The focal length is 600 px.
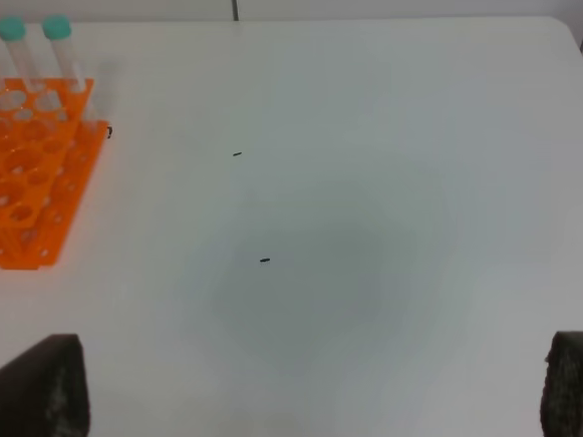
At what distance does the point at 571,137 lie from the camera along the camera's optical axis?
0.546m

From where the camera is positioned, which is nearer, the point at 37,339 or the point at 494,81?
the point at 37,339

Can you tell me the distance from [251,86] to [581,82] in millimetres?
325

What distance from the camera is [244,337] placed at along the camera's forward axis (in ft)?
1.384

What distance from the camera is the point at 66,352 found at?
0.108 metres

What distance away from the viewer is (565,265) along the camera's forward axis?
0.452 metres

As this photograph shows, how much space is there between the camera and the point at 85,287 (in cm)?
45.6

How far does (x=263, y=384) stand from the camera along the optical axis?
0.398 m

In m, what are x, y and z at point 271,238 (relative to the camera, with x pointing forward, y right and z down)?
(0.481, -0.016, 0.016)

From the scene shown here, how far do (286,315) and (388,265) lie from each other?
3.49 inches

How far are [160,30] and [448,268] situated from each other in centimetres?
43.8

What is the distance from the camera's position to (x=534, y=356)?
15.90 inches

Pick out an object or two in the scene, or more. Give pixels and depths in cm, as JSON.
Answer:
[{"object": "bare white table", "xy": [353, 230], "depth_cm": 48.3}, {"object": "rack", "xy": [23, 169], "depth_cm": 47.8}]

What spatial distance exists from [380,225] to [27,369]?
40.4 cm

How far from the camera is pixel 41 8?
2.340 feet

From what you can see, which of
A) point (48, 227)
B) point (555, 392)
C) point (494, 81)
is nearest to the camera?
point (555, 392)

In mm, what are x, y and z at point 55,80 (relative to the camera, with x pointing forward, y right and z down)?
(517, -199, -117)

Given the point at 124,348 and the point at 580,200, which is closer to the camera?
the point at 124,348
